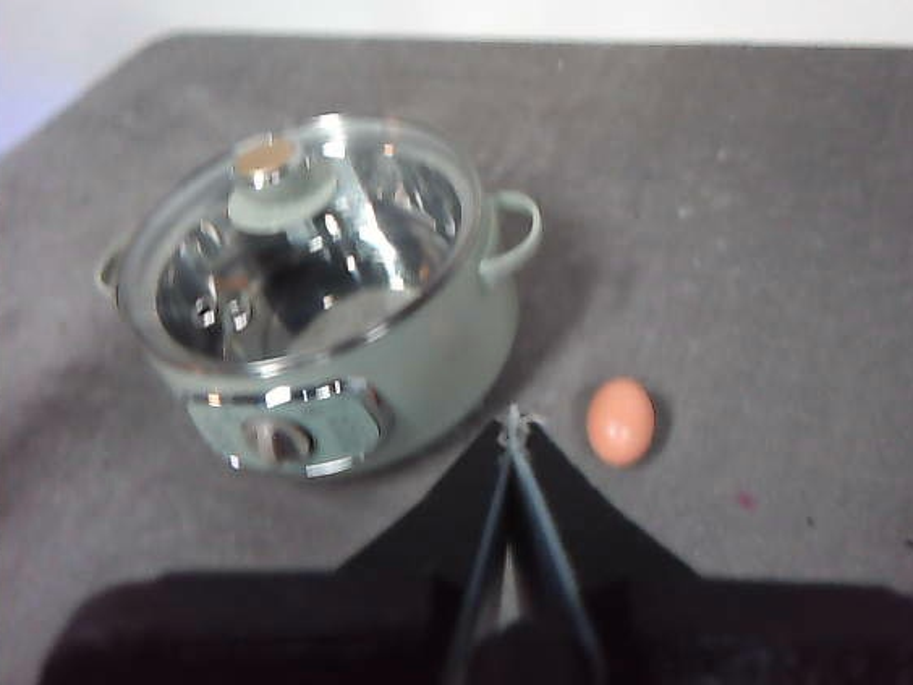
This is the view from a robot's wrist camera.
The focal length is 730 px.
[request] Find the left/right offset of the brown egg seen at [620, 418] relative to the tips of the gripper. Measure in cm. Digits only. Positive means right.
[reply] 6.3
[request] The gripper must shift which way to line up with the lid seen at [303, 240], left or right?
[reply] left
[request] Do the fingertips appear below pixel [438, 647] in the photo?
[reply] no
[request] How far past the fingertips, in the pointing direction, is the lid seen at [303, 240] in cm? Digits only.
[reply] 40.9
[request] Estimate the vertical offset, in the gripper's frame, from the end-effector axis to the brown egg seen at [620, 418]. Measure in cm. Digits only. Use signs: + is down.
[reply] 16.2
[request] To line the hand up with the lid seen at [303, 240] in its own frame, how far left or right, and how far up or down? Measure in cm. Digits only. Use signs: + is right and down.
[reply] [-16.1, 8.8]
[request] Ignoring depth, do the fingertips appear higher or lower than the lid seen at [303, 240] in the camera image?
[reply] lower
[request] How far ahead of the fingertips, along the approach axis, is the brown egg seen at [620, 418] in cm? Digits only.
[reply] 27.7
